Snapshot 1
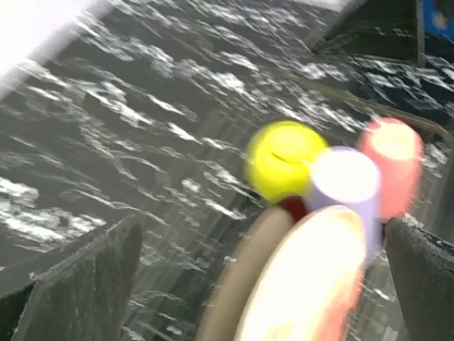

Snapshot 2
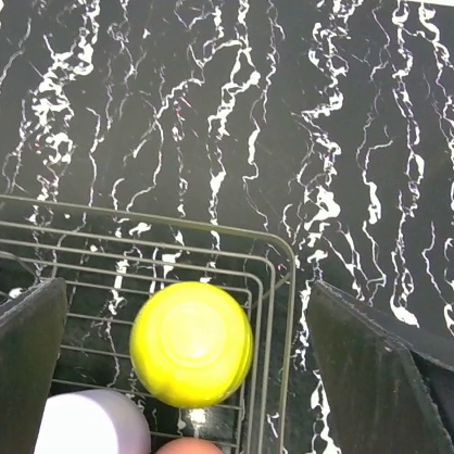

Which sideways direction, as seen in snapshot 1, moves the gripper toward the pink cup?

Right.

